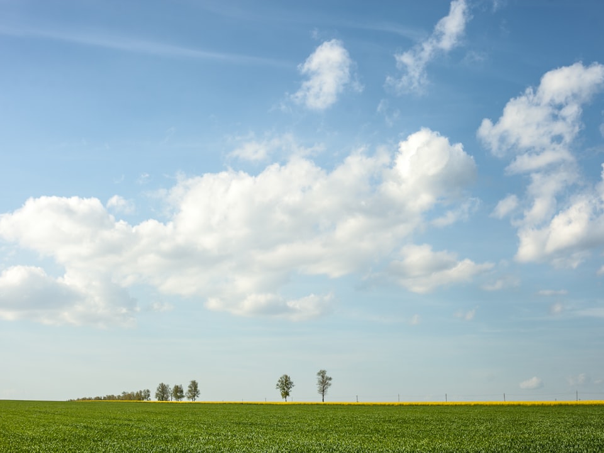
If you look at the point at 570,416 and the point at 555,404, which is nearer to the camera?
the point at 570,416

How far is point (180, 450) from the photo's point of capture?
78.1ft

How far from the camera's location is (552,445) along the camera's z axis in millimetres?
25370

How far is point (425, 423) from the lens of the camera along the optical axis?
4076 centimetres

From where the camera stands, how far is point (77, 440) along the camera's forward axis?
90.6 ft

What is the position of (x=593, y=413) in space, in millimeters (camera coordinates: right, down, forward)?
(31079, 19990, 52065)

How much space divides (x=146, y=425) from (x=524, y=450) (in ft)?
94.0

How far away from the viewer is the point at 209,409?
74069 millimetres

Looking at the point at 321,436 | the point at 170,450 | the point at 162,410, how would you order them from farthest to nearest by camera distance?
the point at 162,410 > the point at 321,436 > the point at 170,450

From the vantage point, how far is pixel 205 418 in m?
50.7

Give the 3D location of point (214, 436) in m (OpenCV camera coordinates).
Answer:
(-5.56, 13.29, 30.15)

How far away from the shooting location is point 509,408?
2734 inches

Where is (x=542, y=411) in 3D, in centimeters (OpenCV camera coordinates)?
(2976, 2289, 6025)

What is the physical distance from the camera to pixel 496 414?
53871 mm

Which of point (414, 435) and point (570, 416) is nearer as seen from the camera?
point (414, 435)

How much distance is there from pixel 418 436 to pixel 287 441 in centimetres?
853

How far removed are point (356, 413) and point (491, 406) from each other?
31675 mm

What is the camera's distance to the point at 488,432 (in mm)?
31756

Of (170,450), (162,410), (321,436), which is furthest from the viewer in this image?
(162,410)

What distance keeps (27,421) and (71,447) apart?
21028mm

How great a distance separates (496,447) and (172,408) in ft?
216

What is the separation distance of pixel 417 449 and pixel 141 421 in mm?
28606

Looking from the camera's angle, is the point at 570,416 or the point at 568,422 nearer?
the point at 568,422
